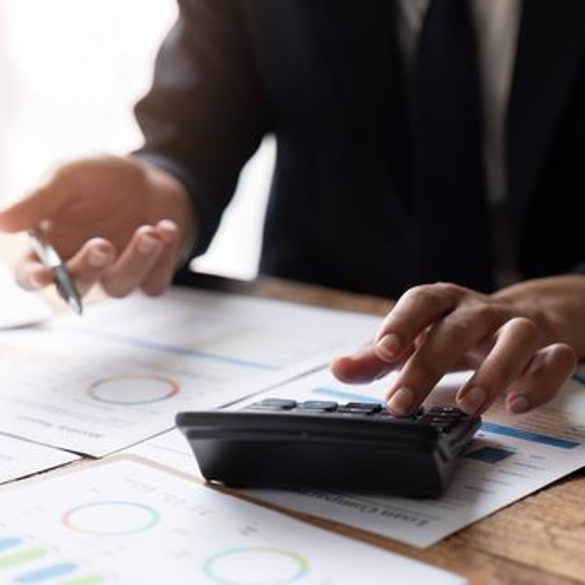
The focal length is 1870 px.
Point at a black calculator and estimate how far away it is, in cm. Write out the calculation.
Pixel: (330, 445)
Endpoints: (189, 442), (460, 448)
Span in the image = sqrt((460 - 189)^2 + (448 - 442)^2) = 271 px
Physical span ≈ 12.1 cm
Distance from the camera = focal length * physical span / span in the image = 1870 * 12.1 / 271 = 83.5 cm
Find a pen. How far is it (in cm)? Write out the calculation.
Pixel: (55, 269)
Endpoints: (32, 229), (81, 313)
Span in the image = sqrt((81 - 32)^2 + (313 - 229)^2) = 97 px
Physical span ≈ 6.0 cm
Distance from the camera = focal length * physical span / span in the image = 1870 * 6.0 / 97 = 115.7 cm
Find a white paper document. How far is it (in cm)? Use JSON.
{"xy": [493, 450], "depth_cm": 90.3}
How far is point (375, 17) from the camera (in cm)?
144.3
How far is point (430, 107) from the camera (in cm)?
141.5
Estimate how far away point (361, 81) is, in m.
1.47
